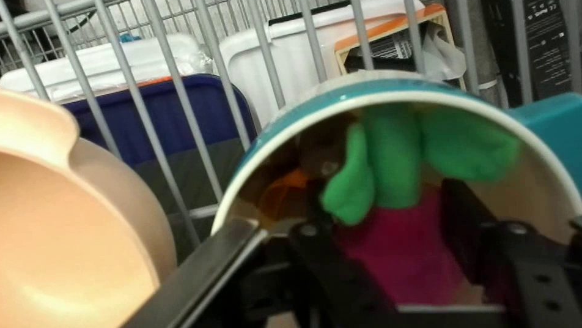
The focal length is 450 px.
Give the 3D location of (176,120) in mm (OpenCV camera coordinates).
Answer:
(-150, -57, 597)

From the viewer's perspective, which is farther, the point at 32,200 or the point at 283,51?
the point at 283,51

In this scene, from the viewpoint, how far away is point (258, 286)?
4.49 inches

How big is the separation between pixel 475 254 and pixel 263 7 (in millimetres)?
726

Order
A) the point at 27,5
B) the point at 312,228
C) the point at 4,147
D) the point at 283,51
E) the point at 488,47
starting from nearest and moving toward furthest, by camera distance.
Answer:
the point at 312,228 → the point at 4,147 → the point at 283,51 → the point at 488,47 → the point at 27,5

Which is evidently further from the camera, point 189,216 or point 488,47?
point 488,47

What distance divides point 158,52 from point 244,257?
21.80 inches

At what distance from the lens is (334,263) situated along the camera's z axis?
10.3 cm

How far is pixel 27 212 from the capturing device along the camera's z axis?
209 millimetres

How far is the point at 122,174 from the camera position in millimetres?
176

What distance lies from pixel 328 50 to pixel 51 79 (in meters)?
0.383

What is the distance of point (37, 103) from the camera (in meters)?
0.146

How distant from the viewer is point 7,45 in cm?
84.5

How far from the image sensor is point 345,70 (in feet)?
1.815

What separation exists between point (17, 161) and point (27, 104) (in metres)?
0.055

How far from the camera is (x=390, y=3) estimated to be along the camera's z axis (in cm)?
55.4

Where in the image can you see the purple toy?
(398, 254)

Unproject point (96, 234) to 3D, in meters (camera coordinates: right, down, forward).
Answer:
(-0.089, 0.033, 0.211)
